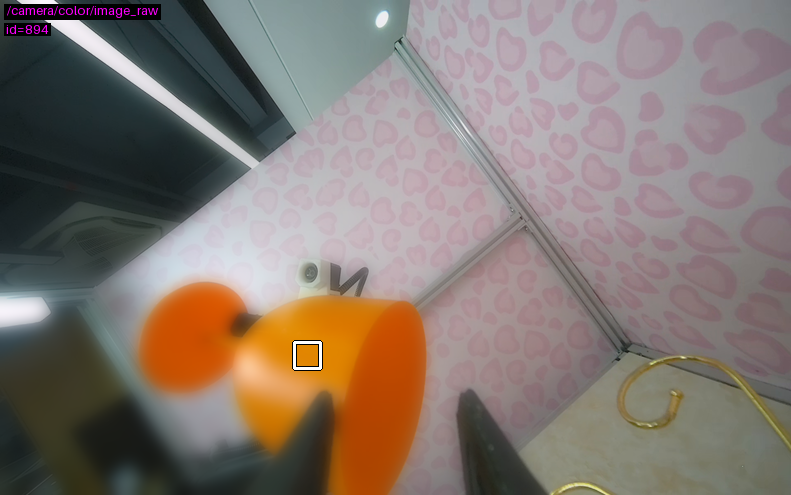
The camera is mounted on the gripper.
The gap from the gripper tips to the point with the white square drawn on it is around four centimetres.
